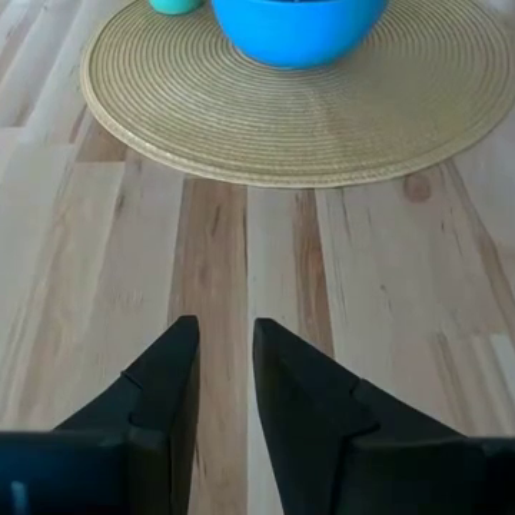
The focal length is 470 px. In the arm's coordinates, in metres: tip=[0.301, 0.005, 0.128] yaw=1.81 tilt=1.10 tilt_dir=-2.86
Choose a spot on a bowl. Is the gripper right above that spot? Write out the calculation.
Bowl: at (295, 35)
Spot straight below the gripper: (241, 499)
Error right in the image ≈ 0.062 m
Error up in the image ≈ 0.299 m
Image right, in the arm's axes = (cos(yaw), sin(yaw)) = (cos(1.81), sin(1.81)) = (-0.237, 0.972)
Image up, in the arm's axes = (-sin(yaw), cos(yaw)) = (-0.972, -0.237)
Move = error right · image right + error up · image up = 0.062 · (-0.237, 0.972) + 0.299 · (-0.972, -0.237) = (-0.305, -0.011) m
Goal = tip + move = (0.301, 0.005) + (-0.305, -0.011) = (-0.004, -0.006) m
Length of the move = √((-0.305)² + (-0.011)²) = 0.305 m
Lined up (within 0.02 m)? 0.305 ≥ 0.02, so no
